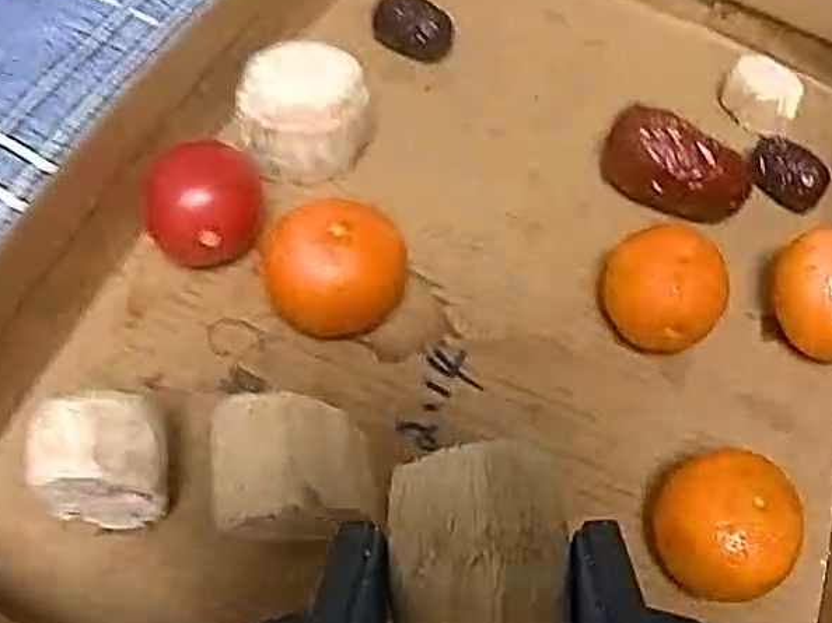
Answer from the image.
[request] Would rotating the camera to the right push the red tomato @ (199, 203) further from the centre of view? Format: JSON
[reply] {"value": "yes"}
[request] When the cardboard tray @ (580, 0) is dragged toward the photo's centre, which side of it leads, left or right? Format: JSON
[reply] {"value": "left"}
[request] Suppose the picture is shown in a mirror. Does the cardboard tray @ (580, 0) then appear on the left? Format: JSON
[reply] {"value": "yes"}
